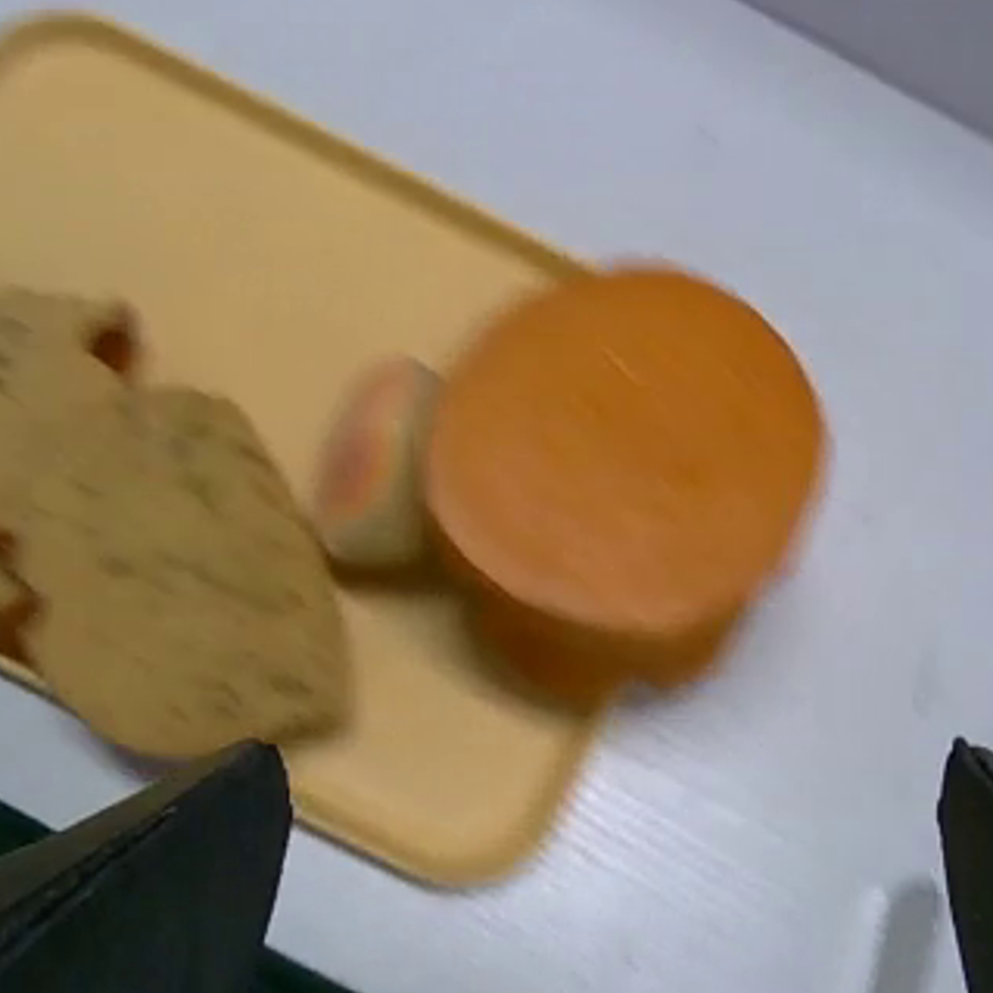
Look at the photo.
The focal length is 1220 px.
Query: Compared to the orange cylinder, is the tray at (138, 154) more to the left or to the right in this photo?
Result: left
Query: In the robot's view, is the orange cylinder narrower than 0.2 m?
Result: Yes
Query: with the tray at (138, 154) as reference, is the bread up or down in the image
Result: down
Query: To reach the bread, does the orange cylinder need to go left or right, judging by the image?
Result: left
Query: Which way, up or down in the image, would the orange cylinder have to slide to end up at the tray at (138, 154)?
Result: up
